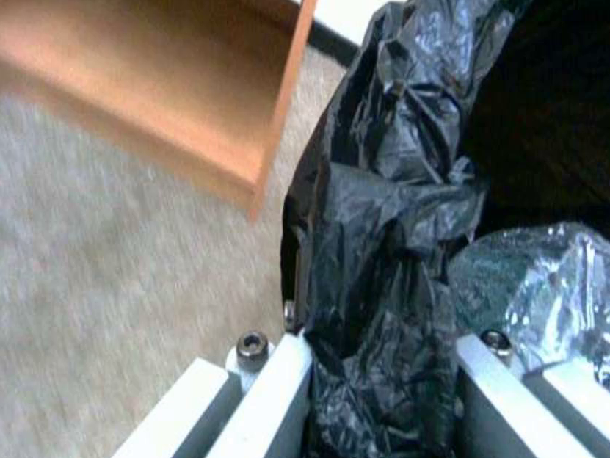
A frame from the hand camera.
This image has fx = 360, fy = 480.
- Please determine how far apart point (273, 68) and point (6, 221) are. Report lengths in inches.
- Approximately 16.1 in
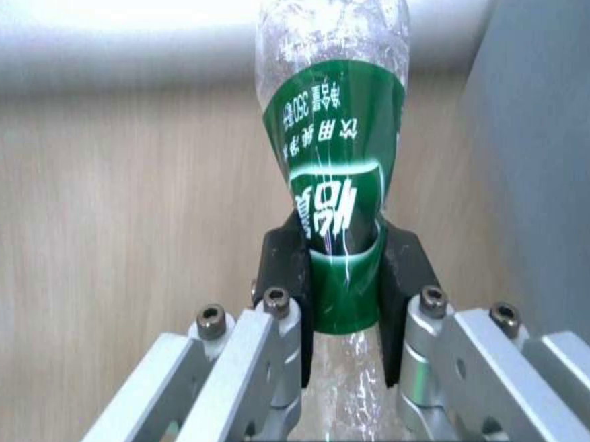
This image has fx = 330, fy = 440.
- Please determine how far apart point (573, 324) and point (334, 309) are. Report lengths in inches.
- Approximately 8.7 in
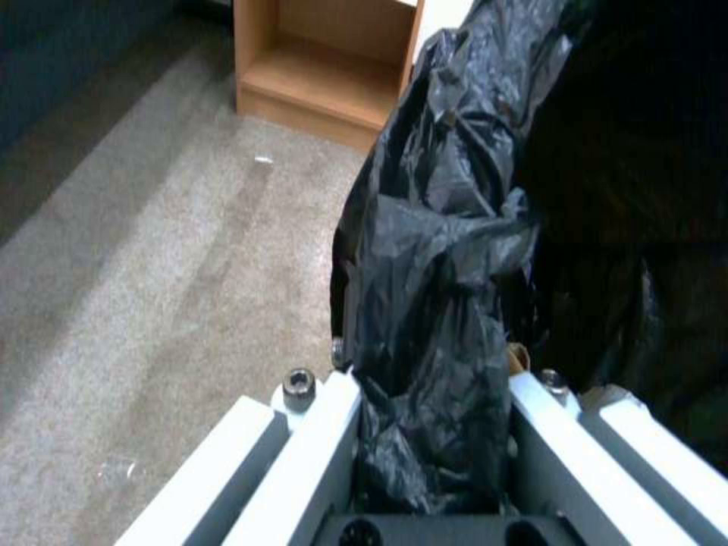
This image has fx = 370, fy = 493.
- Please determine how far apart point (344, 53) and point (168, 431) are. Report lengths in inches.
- Approximately 35.3 in
